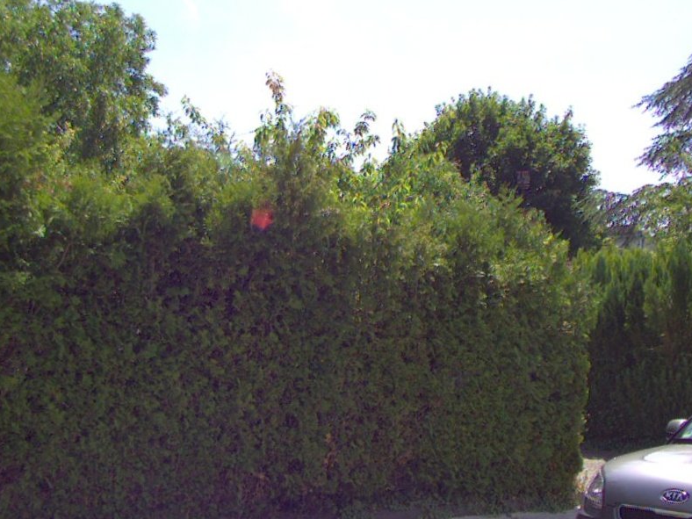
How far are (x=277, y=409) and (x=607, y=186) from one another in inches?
1005

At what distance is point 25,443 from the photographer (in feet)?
19.3

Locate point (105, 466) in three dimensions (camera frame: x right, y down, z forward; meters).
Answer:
(-1.84, 1.52, 6.36)

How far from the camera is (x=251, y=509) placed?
7166mm

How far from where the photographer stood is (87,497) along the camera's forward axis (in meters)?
6.20

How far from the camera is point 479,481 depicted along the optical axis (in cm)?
872

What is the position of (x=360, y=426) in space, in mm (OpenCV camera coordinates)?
(124, 1469, 7906)

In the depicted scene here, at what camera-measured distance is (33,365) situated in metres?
6.00

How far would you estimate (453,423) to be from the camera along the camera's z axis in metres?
8.51

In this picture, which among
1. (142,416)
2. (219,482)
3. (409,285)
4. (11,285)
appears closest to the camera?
(11,285)

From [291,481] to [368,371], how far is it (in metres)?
1.18

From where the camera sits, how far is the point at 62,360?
241 inches

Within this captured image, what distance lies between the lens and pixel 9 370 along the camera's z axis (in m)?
5.83

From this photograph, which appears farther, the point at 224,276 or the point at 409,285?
the point at 409,285

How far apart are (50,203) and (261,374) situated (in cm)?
226

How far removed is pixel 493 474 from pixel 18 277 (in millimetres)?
5168

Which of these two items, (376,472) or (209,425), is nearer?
(209,425)

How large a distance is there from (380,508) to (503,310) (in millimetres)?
2364

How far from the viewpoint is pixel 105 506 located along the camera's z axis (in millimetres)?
6252

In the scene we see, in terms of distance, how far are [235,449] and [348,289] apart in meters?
1.84

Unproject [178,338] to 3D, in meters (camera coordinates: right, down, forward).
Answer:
(-1.33, 0.60, 6.76)

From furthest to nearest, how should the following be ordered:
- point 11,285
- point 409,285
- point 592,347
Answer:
point 592,347
point 409,285
point 11,285
